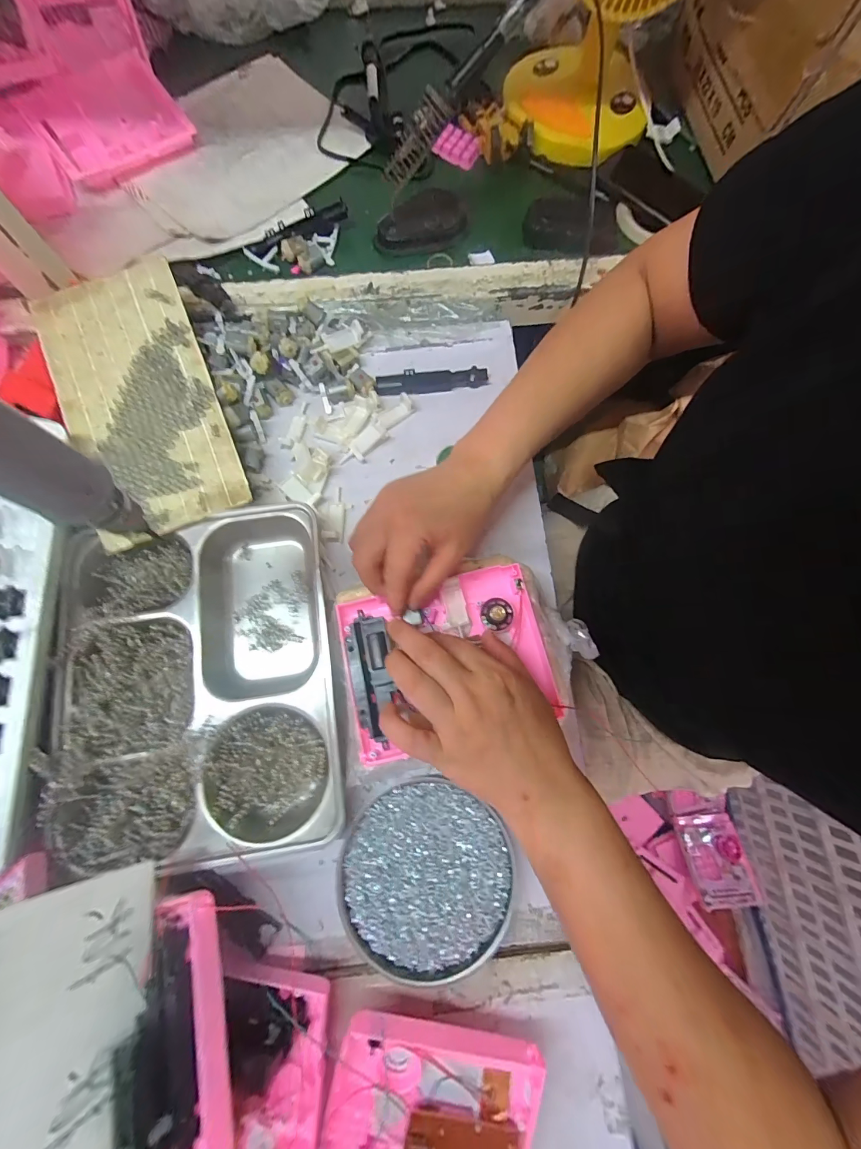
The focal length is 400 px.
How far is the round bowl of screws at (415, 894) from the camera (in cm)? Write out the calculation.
Endpoints: (429, 775), (428, 987)
Actual size ≈ 16.6 cm
Size in the image = √((429 - 428)² + (987 - 775)²) = 212 px
Distance from the camera = focal length × actual size / size in the image = 400 × 16.6 / 212 = 31.3 cm
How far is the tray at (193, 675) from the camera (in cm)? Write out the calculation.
Endpoints: (196, 524), (196, 864)
Actual size ≈ 28.9 cm
Size in the image = 864 - 524 = 340 px
Distance from the camera = focal length × actual size / size in the image = 400 × 28.9 / 340 = 34.0 cm
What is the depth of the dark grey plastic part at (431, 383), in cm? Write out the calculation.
Endpoints: (374, 384), (488, 379)
Actual size ≈ 12.5 cm
Size in the image = √((488 - 374)² + (384 - 379)²) = 114 px
Distance from the camera = focal length × actual size / size in the image = 400 × 12.5 / 114 = 43.9 cm
